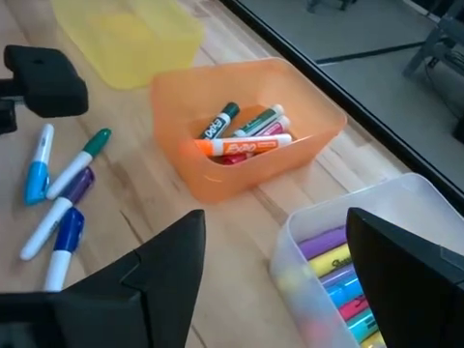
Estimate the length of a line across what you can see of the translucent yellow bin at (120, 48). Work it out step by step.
Physical span ≈ 14.9 cm
Opposite edges: (76, 44), (199, 44)
Span in pixels = 199 − 76 = 123 px
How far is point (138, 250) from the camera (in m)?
0.07
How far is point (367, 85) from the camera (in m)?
2.55
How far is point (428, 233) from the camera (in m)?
0.33
